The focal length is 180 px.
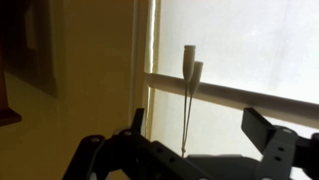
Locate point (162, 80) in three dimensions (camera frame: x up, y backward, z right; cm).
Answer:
(1.1, -20.6, 0.2)

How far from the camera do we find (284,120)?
0.14 metres

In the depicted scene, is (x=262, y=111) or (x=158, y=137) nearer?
(x=262, y=111)

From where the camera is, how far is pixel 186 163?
79mm

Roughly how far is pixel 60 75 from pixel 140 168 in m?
0.31

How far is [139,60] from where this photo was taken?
214mm

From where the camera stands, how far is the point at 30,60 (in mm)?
423

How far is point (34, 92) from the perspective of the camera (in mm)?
438

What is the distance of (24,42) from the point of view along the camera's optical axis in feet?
1.39

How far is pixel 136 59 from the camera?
0.710 feet

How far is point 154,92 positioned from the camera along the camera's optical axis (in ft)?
0.73

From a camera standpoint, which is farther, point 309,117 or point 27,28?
point 27,28

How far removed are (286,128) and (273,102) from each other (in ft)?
0.10

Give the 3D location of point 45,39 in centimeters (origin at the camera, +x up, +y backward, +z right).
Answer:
(10.2, -35.7, -22.5)

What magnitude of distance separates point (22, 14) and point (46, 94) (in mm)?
187

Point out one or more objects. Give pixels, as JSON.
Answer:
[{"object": "knot", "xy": [183, 150]}]

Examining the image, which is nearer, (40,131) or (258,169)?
(258,169)

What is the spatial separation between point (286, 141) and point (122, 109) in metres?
0.19
